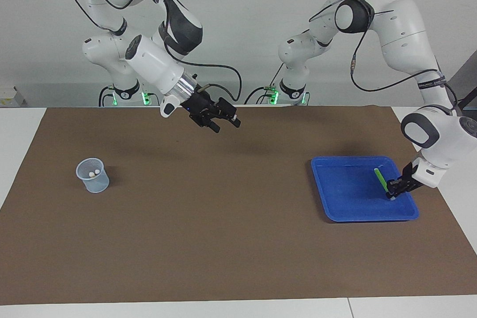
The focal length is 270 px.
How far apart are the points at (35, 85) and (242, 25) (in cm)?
143.7
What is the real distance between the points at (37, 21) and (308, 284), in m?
1.848
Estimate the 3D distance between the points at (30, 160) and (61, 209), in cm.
27.3
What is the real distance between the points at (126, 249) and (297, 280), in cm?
54.1
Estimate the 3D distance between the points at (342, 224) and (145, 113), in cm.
90.2
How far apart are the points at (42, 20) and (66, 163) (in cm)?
99.3
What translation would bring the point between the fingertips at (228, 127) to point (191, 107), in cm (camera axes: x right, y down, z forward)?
-10.3, -4.4, -9.7
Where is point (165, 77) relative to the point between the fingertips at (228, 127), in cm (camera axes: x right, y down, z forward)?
-16.1, -10.4, -15.6
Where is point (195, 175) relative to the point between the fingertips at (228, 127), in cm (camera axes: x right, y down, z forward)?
-11.0, 15.5, 21.3
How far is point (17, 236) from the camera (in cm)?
87.9
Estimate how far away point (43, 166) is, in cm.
104.0
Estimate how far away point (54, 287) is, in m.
0.797
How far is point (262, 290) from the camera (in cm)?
80.1
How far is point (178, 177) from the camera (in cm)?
102.6
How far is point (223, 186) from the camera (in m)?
1.005
